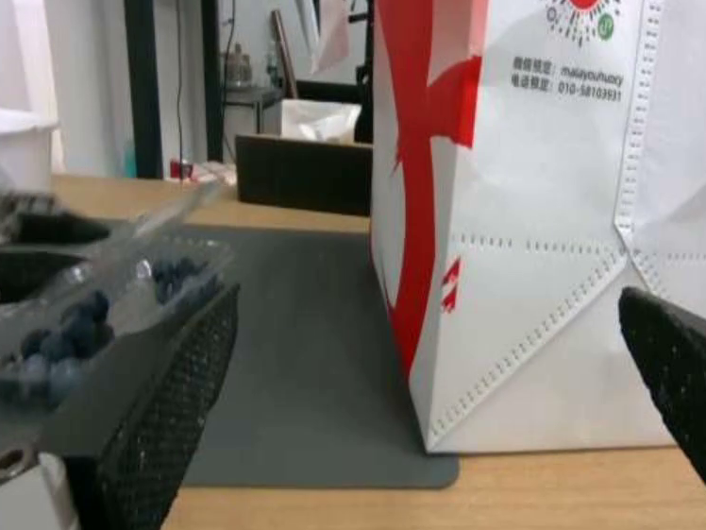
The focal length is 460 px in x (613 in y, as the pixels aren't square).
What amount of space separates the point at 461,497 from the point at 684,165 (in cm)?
15.9

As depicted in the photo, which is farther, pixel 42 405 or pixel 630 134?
pixel 42 405

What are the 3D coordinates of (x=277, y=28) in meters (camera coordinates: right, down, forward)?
(-0.396, -0.932, 2.454)

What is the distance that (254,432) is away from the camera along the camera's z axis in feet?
0.837

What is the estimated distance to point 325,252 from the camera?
1.725 feet

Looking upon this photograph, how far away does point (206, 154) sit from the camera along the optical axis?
1.425 meters

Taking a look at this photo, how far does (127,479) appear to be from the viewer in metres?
0.074

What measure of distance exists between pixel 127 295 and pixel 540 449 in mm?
330

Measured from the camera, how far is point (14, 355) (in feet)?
0.926

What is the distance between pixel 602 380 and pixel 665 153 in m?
0.088

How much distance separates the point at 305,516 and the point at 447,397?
0.260 ft

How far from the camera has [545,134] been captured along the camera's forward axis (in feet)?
0.650

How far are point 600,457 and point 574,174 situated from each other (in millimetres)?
118

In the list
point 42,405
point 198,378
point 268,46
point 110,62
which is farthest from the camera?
point 268,46

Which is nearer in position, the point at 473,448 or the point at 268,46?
the point at 473,448

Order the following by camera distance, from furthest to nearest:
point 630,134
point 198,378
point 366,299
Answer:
point 366,299 → point 630,134 → point 198,378

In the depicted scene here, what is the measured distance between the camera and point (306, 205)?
688 millimetres

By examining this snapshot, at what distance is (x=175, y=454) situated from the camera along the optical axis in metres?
0.089

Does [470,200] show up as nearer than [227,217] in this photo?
Yes

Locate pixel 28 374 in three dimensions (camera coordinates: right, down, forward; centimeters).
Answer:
(-18.6, 4.7, 27.3)

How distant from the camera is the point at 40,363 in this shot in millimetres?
277

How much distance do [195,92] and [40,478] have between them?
1343mm

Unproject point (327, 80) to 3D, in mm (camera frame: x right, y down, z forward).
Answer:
(-142, -778, 2611)
